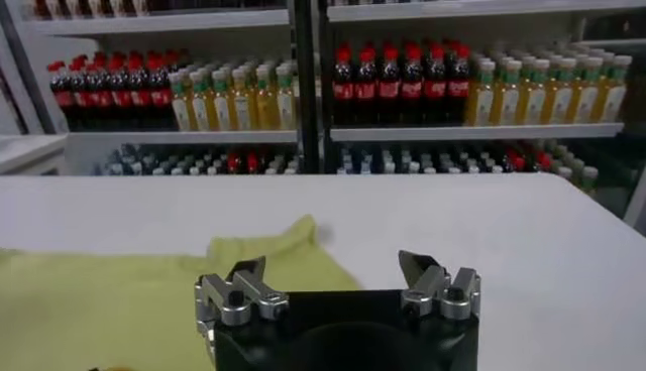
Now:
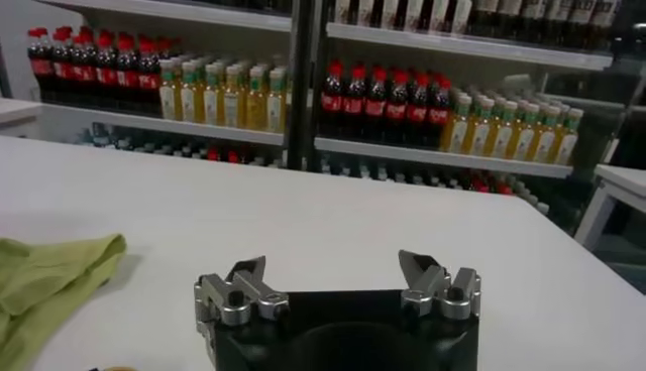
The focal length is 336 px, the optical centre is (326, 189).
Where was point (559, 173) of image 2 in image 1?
[607, 132]
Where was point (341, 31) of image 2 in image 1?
[344, 13]
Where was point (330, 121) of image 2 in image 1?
[344, 110]
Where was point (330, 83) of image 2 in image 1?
[339, 70]
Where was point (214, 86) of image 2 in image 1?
[223, 92]
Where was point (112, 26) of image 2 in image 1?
[123, 47]
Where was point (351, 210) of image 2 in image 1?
[363, 211]
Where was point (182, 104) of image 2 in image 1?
[195, 114]
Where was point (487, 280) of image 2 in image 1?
[516, 281]
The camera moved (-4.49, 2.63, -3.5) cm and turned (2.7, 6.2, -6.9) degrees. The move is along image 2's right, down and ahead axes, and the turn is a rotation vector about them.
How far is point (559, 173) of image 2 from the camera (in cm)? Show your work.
Same point in image 1: (607, 132)
Lens distortion: small
Without the rotation = (607, 132) rotated by (-2.7, -6.2, 6.9) degrees = (553, 181)
Parallax in y = 181 − 173 = 8 px, too small to triangulate
Estimated depth ≈ 112.2 cm
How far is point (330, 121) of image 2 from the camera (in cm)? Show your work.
Same point in image 1: (344, 110)
Lens distortion: small
Without the rotation = (344, 110) rotated by (-2.7, -6.2, 6.9) degrees = (316, 127)
Parallax in x = 316 − 330 = -14 px
Pixels from centre = 316 − 326 = -10 px
Depth = (focal length × move right − pixels from centre × move ahead) / parallax = (336 × (-4.49) − (-10) × (-3.5)) / (-14) = (-1508.64 − 35) / (-14) = -1543.64 / (-14) = 110.3 cm
